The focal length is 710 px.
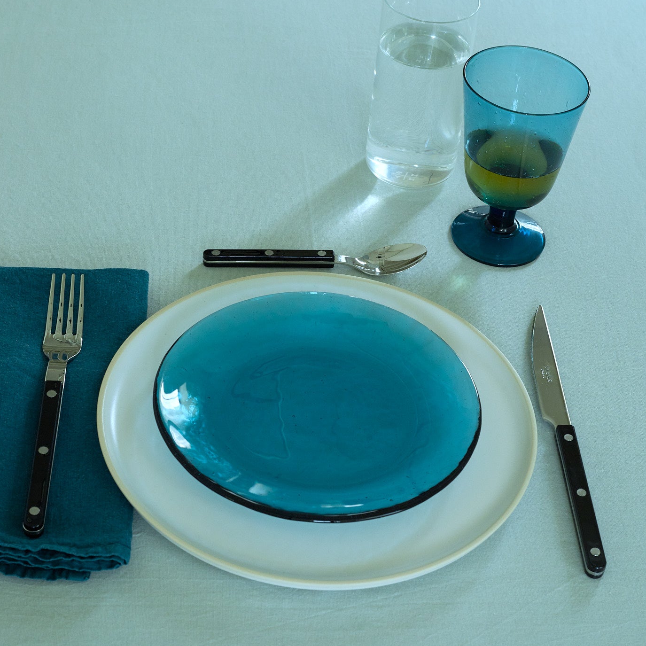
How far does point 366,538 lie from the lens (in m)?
0.49

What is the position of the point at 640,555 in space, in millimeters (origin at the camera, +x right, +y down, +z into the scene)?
(236, 173, 526)

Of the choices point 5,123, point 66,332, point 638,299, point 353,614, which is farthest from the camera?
point 5,123

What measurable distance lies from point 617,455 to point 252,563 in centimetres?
32

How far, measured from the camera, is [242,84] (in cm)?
101

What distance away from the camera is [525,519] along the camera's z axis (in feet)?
1.77

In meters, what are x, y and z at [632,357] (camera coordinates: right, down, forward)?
(0.30, 0.03, 0.68)

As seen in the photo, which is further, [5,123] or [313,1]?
[313,1]

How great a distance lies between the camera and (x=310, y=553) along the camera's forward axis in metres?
0.48

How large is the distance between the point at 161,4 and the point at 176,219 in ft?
1.80

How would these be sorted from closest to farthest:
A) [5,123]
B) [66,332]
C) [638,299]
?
[66,332]
[638,299]
[5,123]

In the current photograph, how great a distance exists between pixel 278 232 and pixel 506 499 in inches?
15.8

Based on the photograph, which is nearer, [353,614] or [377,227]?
[353,614]

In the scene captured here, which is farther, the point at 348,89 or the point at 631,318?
the point at 348,89

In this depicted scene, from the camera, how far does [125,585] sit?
488 mm

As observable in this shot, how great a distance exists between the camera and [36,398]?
22.8 inches

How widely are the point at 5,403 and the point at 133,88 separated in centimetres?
58

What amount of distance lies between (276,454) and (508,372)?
22 centimetres

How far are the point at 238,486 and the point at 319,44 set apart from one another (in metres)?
0.82

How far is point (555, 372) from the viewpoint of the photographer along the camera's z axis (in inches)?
25.3

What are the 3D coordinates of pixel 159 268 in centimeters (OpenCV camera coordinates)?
(-17, -6, 74)

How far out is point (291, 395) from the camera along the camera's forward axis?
579 millimetres

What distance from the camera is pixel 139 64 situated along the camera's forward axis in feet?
3.38
